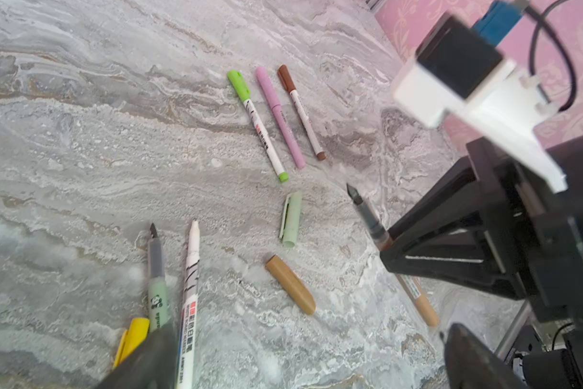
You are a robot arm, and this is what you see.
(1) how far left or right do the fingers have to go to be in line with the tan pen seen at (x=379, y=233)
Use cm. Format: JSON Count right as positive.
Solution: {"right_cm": 4.9}
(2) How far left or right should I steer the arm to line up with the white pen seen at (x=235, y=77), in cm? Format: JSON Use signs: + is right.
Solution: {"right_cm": -8.3}
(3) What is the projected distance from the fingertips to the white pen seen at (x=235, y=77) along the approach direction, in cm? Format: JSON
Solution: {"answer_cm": 31.9}
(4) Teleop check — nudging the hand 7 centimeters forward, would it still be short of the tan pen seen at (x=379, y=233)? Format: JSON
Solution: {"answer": true}
